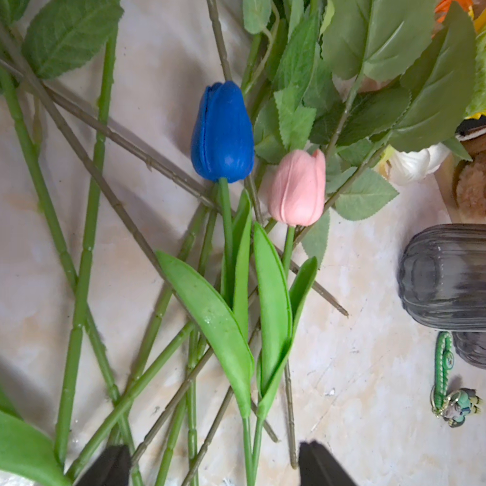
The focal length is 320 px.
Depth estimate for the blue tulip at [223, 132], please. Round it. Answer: The blue tulip at [223, 132] has a depth from the camera of 0.16 meters.
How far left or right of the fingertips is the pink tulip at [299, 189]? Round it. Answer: The side-to-side move that centers the gripper on the pink tulip at [299, 189] is 0.05 meters right.
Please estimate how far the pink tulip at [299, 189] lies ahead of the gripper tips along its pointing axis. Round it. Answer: In the pointing direction, the distance still to close between the jaws and the pink tulip at [299, 189] is 0.13 meters.
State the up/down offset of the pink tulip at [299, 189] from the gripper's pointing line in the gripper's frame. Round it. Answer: On the wrist cam picture, the pink tulip at [299, 189] is away from where the fingers aim, vertically, by 0.05 meters up.
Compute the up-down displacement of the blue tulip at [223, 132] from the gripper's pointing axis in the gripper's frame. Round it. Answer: Viewed through the wrist-mounted camera, the blue tulip at [223, 132] is displaced vertically from the gripper's boresight by 0.08 meters up.
